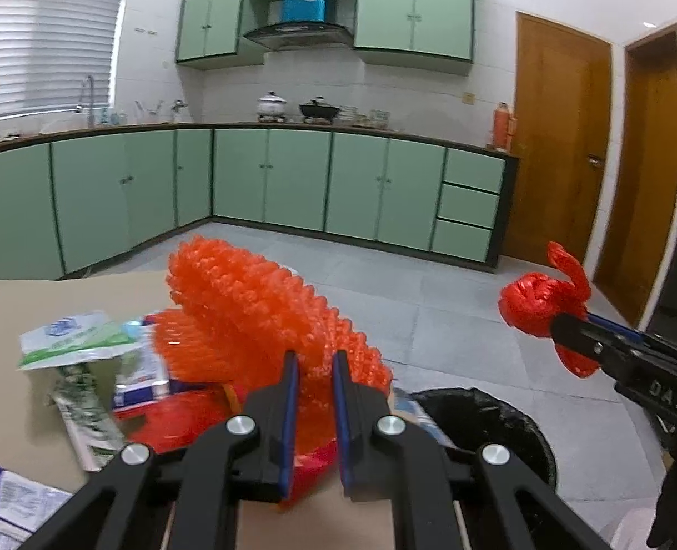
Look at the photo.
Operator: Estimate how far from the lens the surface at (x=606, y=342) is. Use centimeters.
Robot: 13 centimeters
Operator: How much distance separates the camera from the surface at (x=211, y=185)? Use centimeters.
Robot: 243 centimeters
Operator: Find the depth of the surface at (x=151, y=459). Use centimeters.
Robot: 6 centimeters
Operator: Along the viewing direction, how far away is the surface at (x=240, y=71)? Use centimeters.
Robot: 257 centimeters
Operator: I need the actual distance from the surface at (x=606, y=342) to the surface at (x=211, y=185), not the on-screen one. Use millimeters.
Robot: 2653 millimeters
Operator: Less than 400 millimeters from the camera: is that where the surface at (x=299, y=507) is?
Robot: Yep
